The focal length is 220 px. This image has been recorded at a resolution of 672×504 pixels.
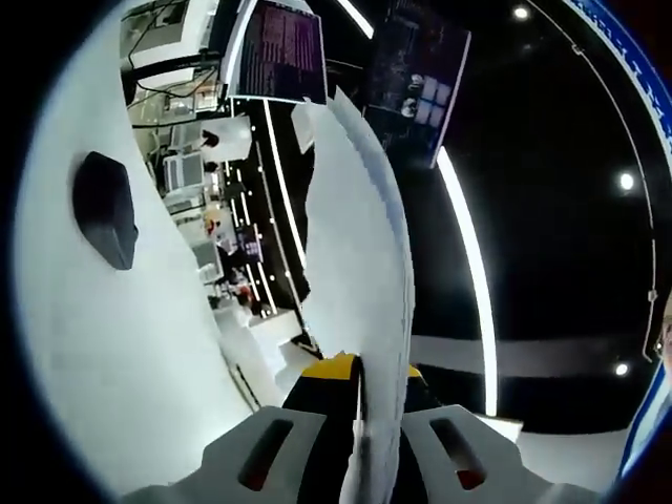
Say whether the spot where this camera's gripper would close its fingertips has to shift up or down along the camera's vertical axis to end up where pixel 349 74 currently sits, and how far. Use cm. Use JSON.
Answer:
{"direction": "up", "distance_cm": 55.8}

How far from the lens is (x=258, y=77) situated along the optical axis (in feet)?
0.952

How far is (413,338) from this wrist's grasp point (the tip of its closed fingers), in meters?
3.071

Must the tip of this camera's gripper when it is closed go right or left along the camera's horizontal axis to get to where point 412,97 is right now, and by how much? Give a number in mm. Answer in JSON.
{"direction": "right", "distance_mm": 172}

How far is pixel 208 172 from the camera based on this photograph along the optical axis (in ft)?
7.846

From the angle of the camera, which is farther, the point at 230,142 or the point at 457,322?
the point at 230,142

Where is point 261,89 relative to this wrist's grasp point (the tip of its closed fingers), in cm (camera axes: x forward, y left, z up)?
(18.0, 17.5, 35.7)

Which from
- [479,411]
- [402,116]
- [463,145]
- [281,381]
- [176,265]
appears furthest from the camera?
[281,381]

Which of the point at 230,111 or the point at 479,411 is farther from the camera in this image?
the point at 230,111

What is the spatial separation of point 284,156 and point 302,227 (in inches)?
63.84

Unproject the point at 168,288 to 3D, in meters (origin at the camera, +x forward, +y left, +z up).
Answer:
(0.268, 0.315, -0.060)

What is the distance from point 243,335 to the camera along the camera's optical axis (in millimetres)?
722

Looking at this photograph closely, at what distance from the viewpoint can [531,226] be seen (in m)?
1.506

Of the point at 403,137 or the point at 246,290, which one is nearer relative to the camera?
the point at 403,137

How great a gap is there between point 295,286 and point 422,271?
3.638 metres

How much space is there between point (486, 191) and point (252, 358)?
7.149 ft

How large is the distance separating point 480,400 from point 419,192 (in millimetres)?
2842

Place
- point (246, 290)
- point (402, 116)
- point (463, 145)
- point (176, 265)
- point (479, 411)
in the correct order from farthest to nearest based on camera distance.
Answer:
point (246, 290) > point (479, 411) > point (463, 145) > point (402, 116) > point (176, 265)

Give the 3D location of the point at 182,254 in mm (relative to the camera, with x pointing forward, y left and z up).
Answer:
(506, 515, -6)

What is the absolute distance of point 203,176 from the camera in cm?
212.6

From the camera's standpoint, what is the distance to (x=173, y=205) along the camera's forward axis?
8.353ft

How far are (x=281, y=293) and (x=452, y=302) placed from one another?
4.962 m

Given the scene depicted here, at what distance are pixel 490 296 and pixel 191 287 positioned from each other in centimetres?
198.7

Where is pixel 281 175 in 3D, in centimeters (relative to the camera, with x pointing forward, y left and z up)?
(421.9, 153.7, 158.8)

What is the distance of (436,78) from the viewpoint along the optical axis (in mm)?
501

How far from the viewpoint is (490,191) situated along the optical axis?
174.1 cm

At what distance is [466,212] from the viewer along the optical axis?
1610mm
